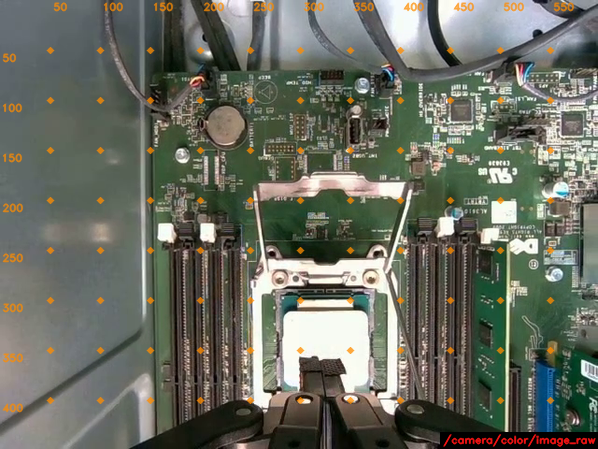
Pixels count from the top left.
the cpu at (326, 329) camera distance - 0.186m
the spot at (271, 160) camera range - 0.194m
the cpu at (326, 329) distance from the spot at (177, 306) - 0.077m
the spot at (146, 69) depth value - 0.189m
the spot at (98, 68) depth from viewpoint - 0.149m
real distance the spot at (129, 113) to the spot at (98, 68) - 0.028m
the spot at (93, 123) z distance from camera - 0.146m
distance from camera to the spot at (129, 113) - 0.175m
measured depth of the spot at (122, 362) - 0.166m
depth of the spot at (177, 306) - 0.190m
